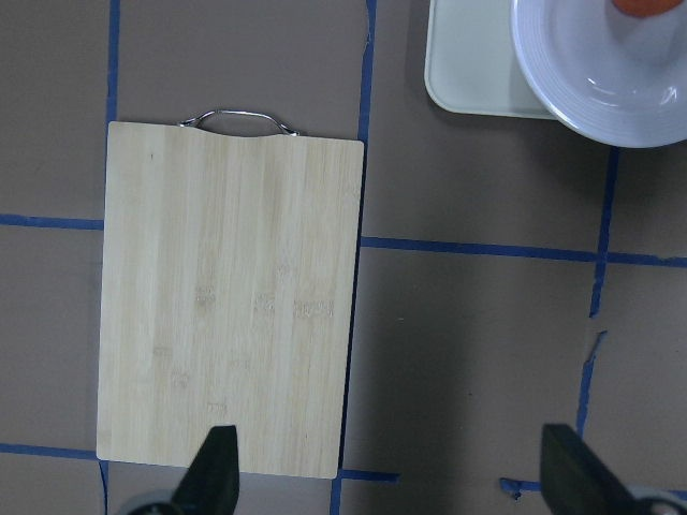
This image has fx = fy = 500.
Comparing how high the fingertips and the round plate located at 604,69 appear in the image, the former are lower.
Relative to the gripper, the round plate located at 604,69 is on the right.
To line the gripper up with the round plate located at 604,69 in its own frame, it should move 23.0 cm right and 20.3 cm up.
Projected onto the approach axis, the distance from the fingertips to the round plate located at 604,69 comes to 32.6 cm.
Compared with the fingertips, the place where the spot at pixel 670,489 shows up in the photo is lower.
